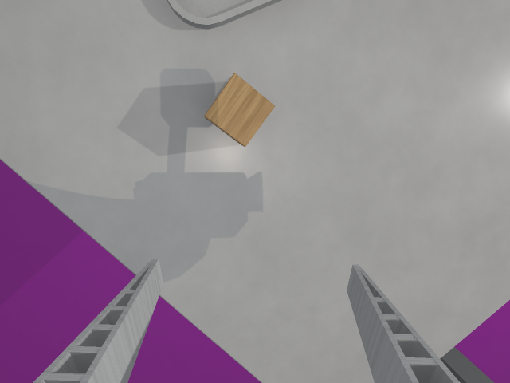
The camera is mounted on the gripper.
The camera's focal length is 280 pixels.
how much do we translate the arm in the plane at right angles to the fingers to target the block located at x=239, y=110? left by 2 cm; up by 3 cm
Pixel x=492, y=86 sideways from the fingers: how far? right by 26 cm
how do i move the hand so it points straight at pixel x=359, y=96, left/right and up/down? right by 11 cm; up by 4 cm
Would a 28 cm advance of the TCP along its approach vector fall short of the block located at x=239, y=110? no
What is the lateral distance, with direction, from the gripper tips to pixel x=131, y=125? left by 12 cm
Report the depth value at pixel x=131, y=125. about 27 cm
